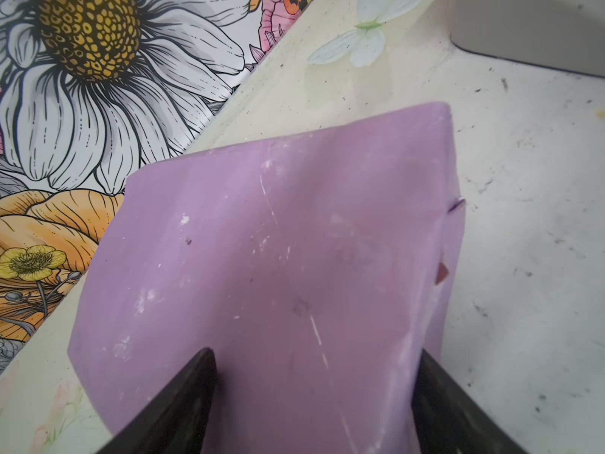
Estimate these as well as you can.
Prompt: Which way does the dispenser have to go in the picture to reach the gift box at (273, 243)? Up or down?
Response: down

Prompt: Would going 0.02 m forward leave the gripper's fingertips short of the gift box at (273, 243)? Reply YES or NO.
Response: YES.

Prompt: Keeping the camera still, which direction would the dispenser have to move to be centred left-to-right in the image? Answer left or right.
Response: left

